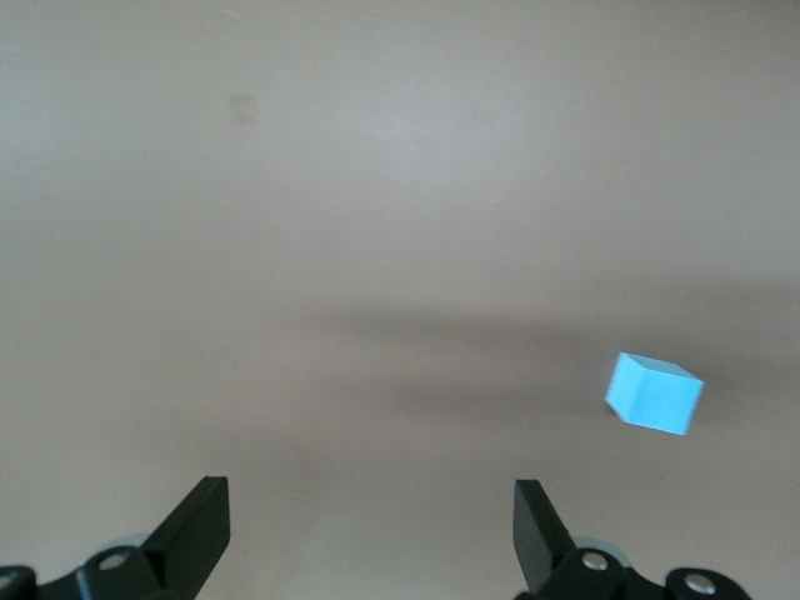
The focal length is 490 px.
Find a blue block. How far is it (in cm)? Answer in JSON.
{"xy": [654, 394], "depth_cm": 48.1}
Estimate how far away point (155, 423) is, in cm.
58.6
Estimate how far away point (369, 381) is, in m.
0.557
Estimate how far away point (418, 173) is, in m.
0.502
